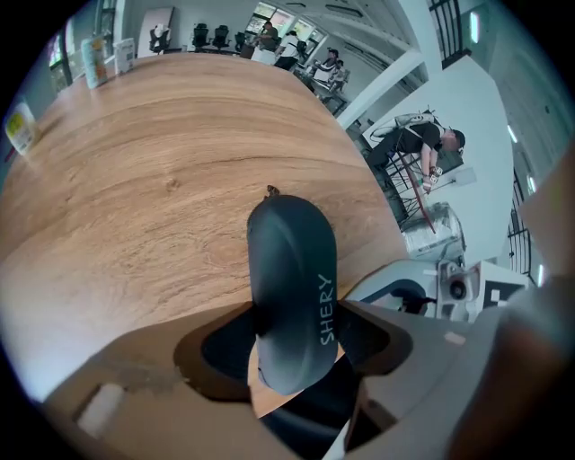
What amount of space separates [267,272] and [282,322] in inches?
1.22

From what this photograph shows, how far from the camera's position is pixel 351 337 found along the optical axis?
2.52 inches

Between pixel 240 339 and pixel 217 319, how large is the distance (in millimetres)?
20

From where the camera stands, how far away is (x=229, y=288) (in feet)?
0.38

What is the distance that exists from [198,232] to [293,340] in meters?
0.12

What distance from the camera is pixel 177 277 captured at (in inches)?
3.79

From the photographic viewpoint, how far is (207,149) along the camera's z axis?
0.14 meters

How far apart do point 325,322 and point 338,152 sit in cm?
33.8

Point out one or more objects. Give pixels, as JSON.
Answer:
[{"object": "table", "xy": [135, 198]}]

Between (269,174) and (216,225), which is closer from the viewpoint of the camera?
(216,225)

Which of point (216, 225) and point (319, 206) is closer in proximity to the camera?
point (216, 225)

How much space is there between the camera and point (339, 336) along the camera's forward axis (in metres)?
0.07

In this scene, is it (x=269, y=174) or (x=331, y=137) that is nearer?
(x=269, y=174)

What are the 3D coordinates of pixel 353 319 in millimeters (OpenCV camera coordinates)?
(35, 48, 65)

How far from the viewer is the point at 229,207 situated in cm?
13.7

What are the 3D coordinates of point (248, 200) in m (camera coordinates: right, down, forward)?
(-0.049, -0.037, 0.149)

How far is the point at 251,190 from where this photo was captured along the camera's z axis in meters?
0.15

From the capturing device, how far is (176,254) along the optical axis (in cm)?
10.1
